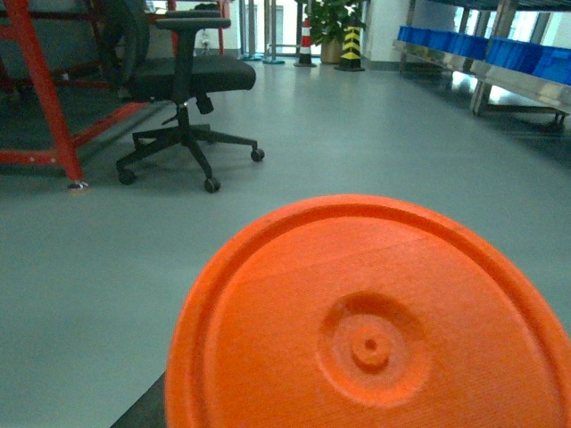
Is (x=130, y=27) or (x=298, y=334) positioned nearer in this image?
(x=298, y=334)

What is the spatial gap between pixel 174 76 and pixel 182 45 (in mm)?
104

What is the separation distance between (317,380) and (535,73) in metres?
2.252

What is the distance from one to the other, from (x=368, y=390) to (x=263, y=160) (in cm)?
169.7

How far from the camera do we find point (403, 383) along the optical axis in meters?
0.078

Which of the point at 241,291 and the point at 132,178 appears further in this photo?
the point at 132,178

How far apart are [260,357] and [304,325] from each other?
0.039 ft

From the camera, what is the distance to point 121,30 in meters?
1.252

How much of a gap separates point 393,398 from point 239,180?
1.483 m

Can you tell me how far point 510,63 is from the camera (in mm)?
2006

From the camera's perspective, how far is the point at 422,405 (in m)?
0.076

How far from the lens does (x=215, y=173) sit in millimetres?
1586

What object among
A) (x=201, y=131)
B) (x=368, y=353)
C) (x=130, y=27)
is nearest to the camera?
(x=368, y=353)

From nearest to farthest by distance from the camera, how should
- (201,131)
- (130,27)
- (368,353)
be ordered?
1. (368,353)
2. (130,27)
3. (201,131)

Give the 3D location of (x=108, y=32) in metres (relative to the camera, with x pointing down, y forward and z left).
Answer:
(-0.683, 1.285, 0.657)

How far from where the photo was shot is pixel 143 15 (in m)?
1.304

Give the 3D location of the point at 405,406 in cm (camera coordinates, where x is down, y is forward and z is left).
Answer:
(3.9, 7.5, -2.4)

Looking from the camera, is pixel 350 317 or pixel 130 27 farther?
pixel 130 27

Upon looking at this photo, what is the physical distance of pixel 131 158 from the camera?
1.464m

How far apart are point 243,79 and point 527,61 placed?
1556mm

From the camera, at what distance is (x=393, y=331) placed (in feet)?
0.273

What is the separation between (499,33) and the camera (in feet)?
7.505

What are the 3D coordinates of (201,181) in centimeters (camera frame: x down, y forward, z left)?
(-17.1, 150.6, 37.9)
